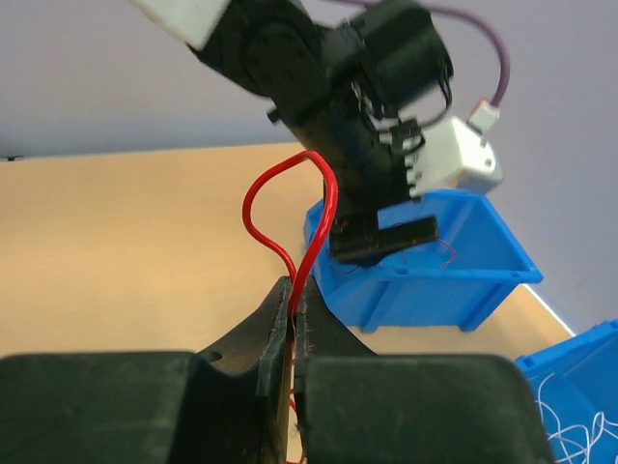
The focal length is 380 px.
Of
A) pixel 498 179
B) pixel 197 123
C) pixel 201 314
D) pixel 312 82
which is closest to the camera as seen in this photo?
pixel 312 82

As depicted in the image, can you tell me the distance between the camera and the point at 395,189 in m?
0.324

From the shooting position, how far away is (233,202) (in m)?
0.565

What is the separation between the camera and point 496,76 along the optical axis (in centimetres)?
56.0

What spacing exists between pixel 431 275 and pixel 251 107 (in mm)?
471

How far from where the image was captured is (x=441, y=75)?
0.254m

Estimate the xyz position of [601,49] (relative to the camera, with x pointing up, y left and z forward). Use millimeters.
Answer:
(215, -338, 440)

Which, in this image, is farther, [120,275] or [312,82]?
[120,275]

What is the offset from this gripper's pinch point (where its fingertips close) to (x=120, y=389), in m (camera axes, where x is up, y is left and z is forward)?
(0.006, 0.011, -0.117)

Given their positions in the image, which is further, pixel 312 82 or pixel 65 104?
pixel 65 104

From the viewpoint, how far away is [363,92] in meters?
0.263

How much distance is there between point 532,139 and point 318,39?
43.3 centimetres

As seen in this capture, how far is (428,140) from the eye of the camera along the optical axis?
1.040 ft

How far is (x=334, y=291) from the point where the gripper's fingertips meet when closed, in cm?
25.9

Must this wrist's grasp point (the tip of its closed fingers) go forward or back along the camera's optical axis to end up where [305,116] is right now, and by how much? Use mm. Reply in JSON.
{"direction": "forward", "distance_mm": 106}

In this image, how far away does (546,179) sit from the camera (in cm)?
52.2

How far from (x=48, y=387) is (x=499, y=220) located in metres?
0.513

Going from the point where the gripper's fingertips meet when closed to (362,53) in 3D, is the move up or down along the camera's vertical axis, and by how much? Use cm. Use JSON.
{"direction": "up", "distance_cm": 13.2}

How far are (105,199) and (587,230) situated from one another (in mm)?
638

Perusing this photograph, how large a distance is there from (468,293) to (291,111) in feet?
0.954

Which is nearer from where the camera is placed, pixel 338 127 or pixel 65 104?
pixel 338 127

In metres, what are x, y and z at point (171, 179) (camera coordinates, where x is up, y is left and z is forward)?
(0.083, 0.211, 0.575)

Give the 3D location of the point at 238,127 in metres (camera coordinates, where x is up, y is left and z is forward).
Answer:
(0.199, 0.133, 0.707)

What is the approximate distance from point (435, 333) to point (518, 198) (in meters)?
0.253

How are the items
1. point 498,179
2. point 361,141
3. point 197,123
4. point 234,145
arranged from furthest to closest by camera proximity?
point 234,145 → point 197,123 → point 498,179 → point 361,141

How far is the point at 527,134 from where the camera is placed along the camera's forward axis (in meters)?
0.534

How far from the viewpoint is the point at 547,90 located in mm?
501
